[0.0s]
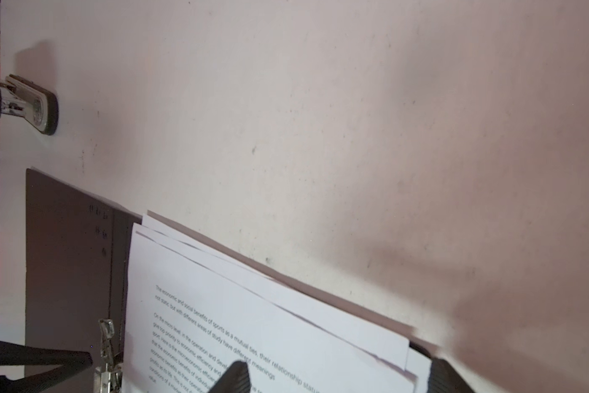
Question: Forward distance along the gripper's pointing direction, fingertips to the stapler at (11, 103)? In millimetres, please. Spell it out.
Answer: two hundred forty millimetres

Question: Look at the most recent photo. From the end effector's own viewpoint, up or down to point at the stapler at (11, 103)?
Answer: up

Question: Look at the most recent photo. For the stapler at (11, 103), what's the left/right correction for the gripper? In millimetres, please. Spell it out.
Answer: three hundred twenty millimetres to the left

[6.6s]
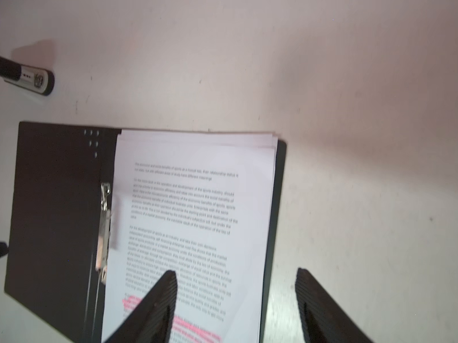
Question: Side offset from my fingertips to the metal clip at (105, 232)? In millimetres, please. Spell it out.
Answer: one hundred seventy-four millimetres to the left

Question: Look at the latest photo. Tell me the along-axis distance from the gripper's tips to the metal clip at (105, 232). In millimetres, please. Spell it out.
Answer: one hundred forty-one millimetres

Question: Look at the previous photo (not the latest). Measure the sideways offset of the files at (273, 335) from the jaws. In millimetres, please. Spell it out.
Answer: thirty-one millimetres to the left

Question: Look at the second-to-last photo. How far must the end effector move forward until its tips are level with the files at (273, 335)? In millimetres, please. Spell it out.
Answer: forty-four millimetres

